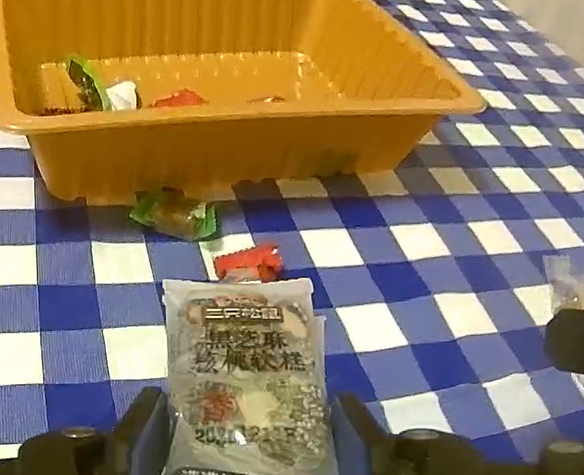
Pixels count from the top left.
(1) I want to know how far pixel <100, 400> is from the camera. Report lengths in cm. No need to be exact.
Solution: Maybe 25 centimeters.
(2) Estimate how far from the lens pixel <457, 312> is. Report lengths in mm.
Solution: 336 millimeters or so.
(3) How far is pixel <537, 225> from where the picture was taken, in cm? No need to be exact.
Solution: That's 42 centimeters.
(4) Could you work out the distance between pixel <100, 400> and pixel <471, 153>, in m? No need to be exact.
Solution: Best guess: 0.32 meters.
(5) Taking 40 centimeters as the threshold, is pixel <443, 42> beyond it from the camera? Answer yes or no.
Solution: Yes.
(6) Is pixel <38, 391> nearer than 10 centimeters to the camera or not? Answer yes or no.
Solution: No.
